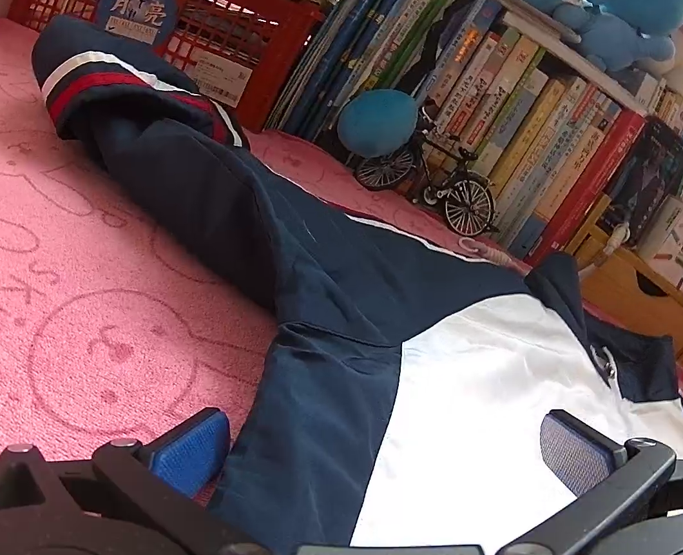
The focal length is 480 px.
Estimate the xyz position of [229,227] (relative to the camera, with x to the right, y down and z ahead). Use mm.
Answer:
(-49, -22, 206)

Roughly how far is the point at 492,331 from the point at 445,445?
4.47 inches

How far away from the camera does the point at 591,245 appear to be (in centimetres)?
48.9

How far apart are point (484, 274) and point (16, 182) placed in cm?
31.1

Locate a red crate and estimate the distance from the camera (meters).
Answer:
(189, 13), 0.407 meters

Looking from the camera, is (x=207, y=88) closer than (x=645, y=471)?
No

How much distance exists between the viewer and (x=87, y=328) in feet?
0.52

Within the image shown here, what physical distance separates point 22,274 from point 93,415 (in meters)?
0.07

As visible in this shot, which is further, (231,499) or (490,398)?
(490,398)

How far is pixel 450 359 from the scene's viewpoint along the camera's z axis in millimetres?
248

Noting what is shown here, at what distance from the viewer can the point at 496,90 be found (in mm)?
465

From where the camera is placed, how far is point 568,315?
352 mm

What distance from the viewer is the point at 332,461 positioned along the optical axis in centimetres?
13.5

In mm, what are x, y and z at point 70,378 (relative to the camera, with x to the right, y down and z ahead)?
(-90, 32, 138)

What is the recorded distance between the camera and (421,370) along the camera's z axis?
0.23 meters

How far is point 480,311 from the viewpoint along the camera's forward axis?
0.993 ft

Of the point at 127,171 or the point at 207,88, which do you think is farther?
the point at 207,88

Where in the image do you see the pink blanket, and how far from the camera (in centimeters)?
[2, 243], 16.6 centimeters

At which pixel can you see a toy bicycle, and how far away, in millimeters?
(441, 178), 492 millimeters

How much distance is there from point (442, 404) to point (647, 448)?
0.14 meters
